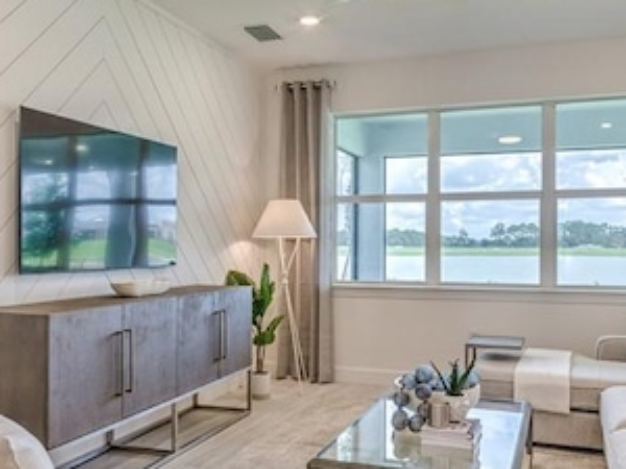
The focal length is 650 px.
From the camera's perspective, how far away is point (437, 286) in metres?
5.43

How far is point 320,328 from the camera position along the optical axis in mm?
5536

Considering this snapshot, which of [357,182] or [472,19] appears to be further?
[357,182]

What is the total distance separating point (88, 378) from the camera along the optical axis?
9.45 ft

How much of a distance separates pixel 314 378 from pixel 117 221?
2517 mm

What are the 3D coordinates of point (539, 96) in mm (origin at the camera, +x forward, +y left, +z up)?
(5137, -1772, 1074)

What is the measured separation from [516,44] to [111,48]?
3104 millimetres

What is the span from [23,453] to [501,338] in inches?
154

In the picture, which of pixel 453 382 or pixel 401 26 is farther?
pixel 401 26

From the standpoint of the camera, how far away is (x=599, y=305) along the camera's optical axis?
498 centimetres

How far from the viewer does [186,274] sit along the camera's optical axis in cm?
462

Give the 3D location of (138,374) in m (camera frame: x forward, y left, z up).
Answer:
(3.23, 0.88, -0.71)

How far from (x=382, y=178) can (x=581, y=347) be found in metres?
2.13

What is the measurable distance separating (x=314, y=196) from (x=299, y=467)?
2.71m

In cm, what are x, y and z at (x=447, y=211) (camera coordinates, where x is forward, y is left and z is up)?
(552, -114, 19)

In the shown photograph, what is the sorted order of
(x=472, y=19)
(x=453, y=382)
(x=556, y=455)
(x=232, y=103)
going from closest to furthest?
(x=453, y=382), (x=556, y=455), (x=472, y=19), (x=232, y=103)

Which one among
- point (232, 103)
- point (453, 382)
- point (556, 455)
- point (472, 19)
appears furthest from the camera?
point (232, 103)

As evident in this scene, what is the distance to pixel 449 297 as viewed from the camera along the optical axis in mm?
5390

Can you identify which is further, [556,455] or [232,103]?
[232,103]

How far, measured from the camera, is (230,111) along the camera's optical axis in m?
5.31

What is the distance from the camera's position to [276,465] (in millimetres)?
3405

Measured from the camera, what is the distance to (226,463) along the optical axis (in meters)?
3.44

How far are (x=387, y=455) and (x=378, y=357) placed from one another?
9.85 feet
